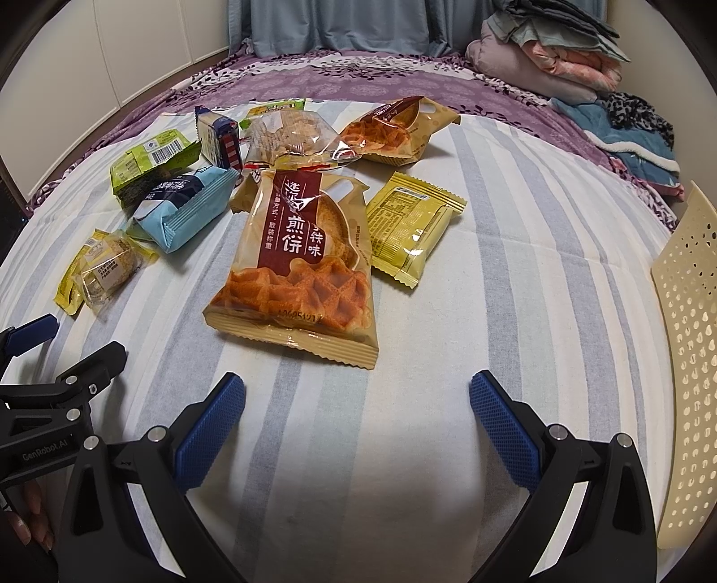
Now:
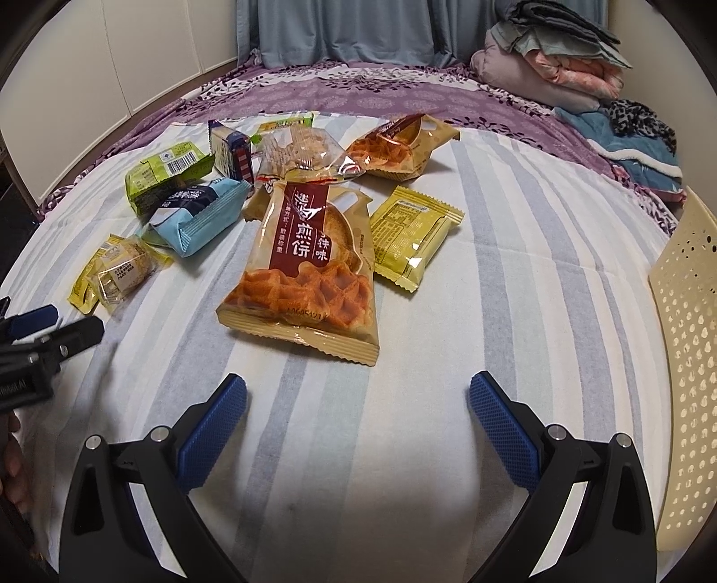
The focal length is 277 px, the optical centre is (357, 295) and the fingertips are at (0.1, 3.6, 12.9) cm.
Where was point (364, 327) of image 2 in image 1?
[362, 328]
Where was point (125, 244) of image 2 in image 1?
[109, 240]
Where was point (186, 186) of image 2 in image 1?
[171, 176]
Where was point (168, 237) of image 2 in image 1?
[152, 231]
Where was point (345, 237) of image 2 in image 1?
[340, 228]
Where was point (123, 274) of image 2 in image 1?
[106, 273]
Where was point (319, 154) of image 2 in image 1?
[311, 138]
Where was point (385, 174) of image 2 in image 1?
[381, 158]
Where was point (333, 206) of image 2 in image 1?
[326, 195]
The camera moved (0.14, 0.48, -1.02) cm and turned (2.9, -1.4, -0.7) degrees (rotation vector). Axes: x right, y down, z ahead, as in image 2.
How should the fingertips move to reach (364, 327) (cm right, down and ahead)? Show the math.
Match in image 1: (362, 328)
Lens distortion: small
Corrected for the turn = (362, 328) rotated by (-2.9, 1.4, 0.7) degrees = (368, 342)
Parallax in y = 342 - 327 = 15 px
Pixels from centre = 342 - 295 = 47 px
Depth = (focal length * move down - pixels from centre * move ahead) / parallax = (277 * 0.48 - 47 * (-1.02)) / 15 = (132.96 - (-47.94)) / 15 = 180.9 / 15 = 12.1 cm
Right of the camera = (x - centre x) * depth / focal length = (364 - 357) * 12.1 / 277 = 0.3 cm
Down from the camera = (y - centre y) * depth / focal length = (327 - 295) * 12.1 / 277 = 1.4 cm
From the fingertips = (right, down, depth) - fingertips = (0.3, 1.4, 12.1) - (0.1, 3.6, 12.9) = (0.2, -2.2, -0.8) cm
Between the fingers? no
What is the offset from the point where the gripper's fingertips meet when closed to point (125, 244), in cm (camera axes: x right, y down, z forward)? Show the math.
Match in image 1: (109, 240)
Lens distortion: too large to triangulate
Depth by eye ~ 15.6 cm
Right of the camera ~ -18.1 cm
Down from the camera ~ -4.0 cm
From the fingertips = (right, down, depth) - fingertips = (-18.1, -4.0, 15.6) - (0.1, 3.6, 12.9) = (-18.2, -7.6, 2.7) cm
Between the fingers? no
